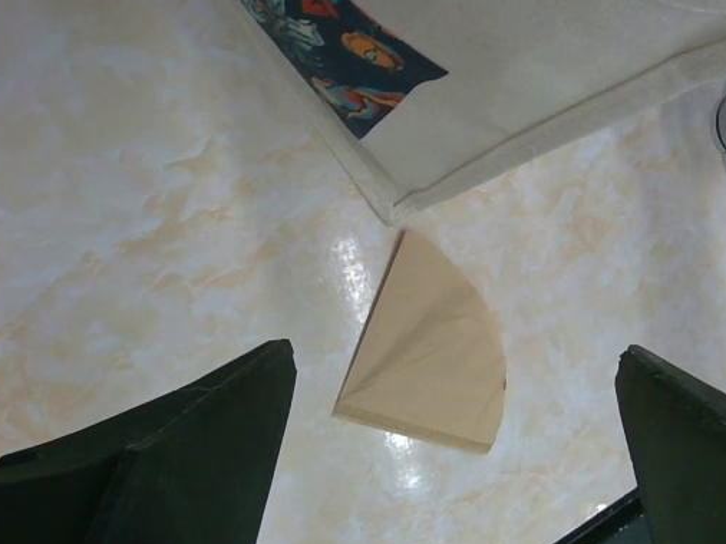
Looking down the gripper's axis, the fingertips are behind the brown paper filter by 0.099 m.
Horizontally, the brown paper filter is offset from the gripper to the left.
